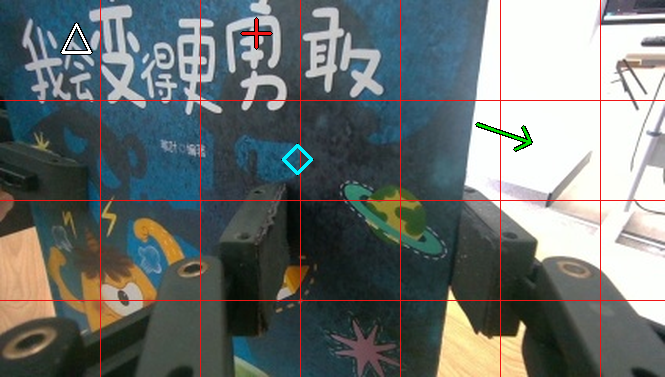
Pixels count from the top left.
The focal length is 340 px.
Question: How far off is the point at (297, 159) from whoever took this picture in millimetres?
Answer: Approximately 96 mm

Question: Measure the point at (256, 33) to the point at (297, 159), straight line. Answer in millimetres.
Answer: Approximately 36 mm

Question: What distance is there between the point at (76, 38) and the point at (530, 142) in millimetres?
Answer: Approximately 1780 mm

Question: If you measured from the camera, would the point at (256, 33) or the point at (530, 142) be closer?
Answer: The point at (256, 33)

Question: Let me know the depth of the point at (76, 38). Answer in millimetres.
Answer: Approximately 138 mm

